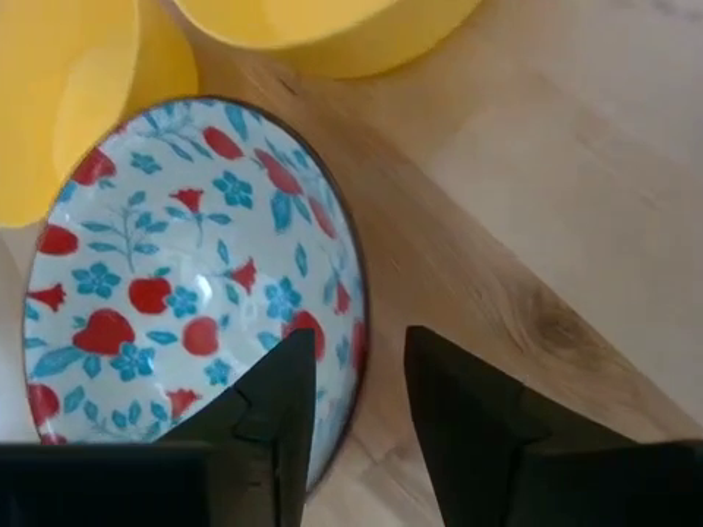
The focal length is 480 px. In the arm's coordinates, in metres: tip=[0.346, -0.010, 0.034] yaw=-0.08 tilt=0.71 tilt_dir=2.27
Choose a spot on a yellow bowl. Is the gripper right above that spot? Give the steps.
Yellow bowl: at (69, 63)
Going straight down, the gripper lands at: (364, 350)
Error right in the picture ≈ -0.170 m
Error up in the picture ≈ 0.136 m
Picture right, in the arm's axes = (cos(yaw), sin(yaw)) = (cos(-0.08), sin(-0.08)) = (0.997, -0.080)
Picture up, in the arm's axes = (-sin(yaw), cos(yaw)) = (0.080, 0.997)
Move = error right × picture right + error up × picture up = -0.170 × (0.997, -0.080) + 0.136 × (0.080, 0.997) = (-0.159, 0.149) m
Goal = tip + move = (0.346, -0.010) + (-0.159, 0.149) = (0.187, 0.139) m
Distance to move = √((-0.159)² + 0.149²) = 0.218 m
Lined up (within 0.02 m)? 0.218 ≥ 0.02, so no
